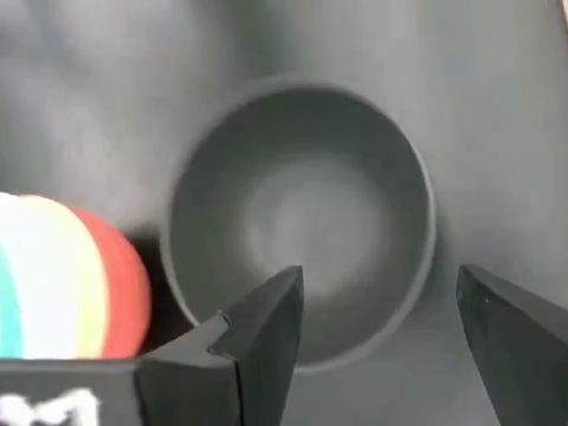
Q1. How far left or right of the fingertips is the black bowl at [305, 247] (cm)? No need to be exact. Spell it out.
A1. left by four centimetres

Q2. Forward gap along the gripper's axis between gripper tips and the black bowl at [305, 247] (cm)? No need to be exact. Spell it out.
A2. fifteen centimetres

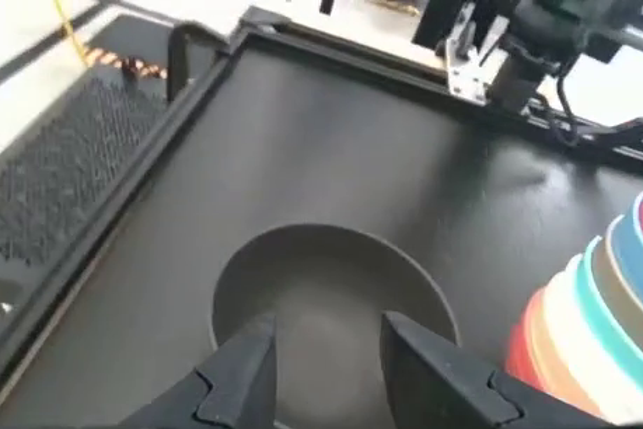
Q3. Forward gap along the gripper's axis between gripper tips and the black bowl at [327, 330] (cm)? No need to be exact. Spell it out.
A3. twenty-one centimetres

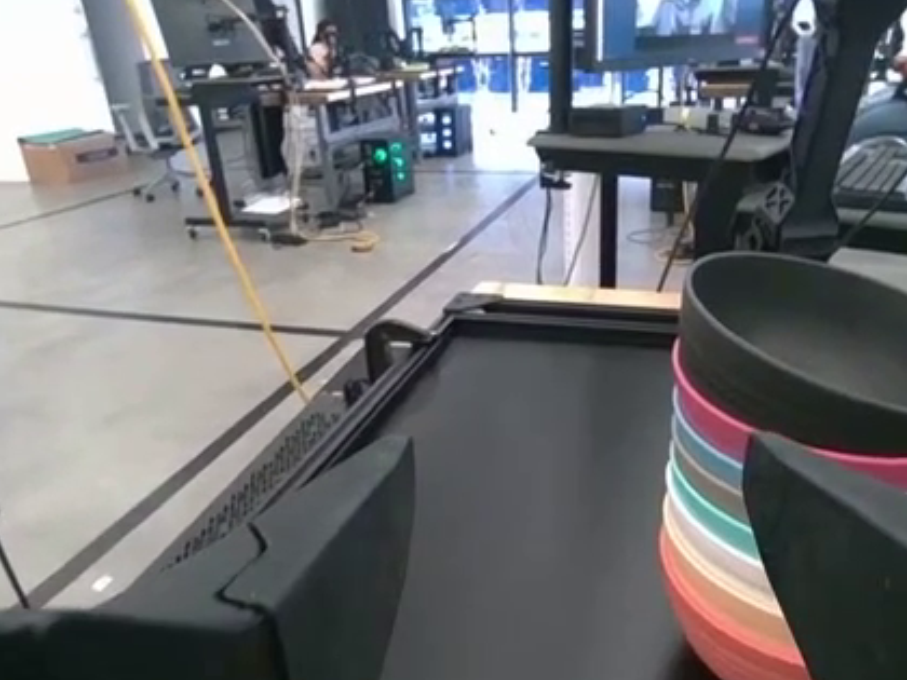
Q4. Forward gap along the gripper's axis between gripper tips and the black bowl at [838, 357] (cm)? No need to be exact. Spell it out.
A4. twenty-five centimetres

